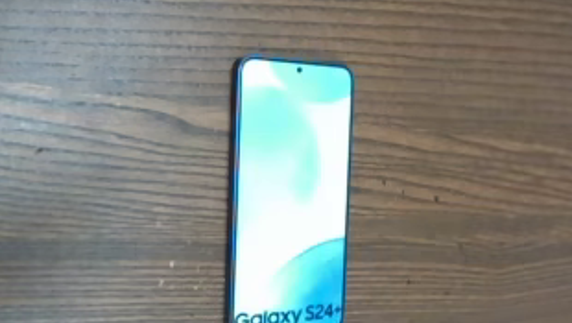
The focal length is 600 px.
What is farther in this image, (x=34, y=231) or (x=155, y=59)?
(x=155, y=59)

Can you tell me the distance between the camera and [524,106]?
1.486ft

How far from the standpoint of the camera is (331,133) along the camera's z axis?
35.2 cm

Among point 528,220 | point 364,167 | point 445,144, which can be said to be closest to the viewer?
point 364,167

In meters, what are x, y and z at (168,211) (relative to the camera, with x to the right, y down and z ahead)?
(-0.062, 0.026, 0.311)

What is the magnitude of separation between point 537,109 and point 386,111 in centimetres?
14.4

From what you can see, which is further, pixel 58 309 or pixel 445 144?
pixel 445 144

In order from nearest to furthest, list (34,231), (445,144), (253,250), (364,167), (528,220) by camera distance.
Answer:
1. (34,231)
2. (253,250)
3. (364,167)
4. (445,144)
5. (528,220)

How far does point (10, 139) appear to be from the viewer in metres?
0.27

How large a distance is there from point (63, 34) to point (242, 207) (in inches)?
5.05

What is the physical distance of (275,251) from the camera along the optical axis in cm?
33.8

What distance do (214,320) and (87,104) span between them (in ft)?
0.45

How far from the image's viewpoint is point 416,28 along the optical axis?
0.40 meters

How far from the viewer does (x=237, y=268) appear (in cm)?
32.7

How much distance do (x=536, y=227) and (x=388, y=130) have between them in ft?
0.53

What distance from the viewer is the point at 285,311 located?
342mm

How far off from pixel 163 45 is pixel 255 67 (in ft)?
0.17

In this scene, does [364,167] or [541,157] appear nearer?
[364,167]

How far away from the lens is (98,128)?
0.948 ft

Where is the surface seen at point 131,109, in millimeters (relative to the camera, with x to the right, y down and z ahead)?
(-78, -26, 298)

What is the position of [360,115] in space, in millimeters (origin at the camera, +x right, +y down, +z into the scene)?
(45, -28, 374)

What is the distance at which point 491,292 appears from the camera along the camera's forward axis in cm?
44.4

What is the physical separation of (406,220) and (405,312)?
6.1 cm
